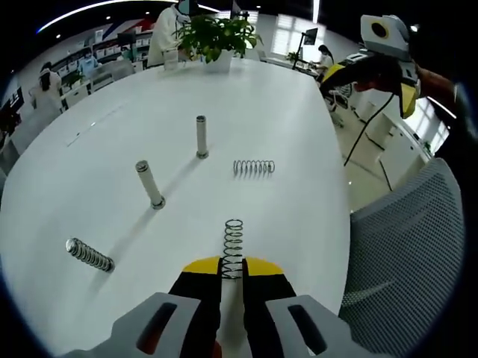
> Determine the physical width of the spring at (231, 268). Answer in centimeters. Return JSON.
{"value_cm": 1.7}
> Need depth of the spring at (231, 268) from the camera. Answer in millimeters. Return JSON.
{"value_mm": 127}
